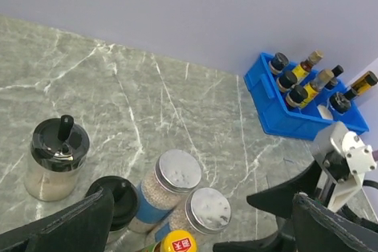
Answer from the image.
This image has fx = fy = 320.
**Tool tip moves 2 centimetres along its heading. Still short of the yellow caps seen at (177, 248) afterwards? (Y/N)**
Y

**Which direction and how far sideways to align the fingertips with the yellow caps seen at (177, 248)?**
1.1 inches left, roughly.

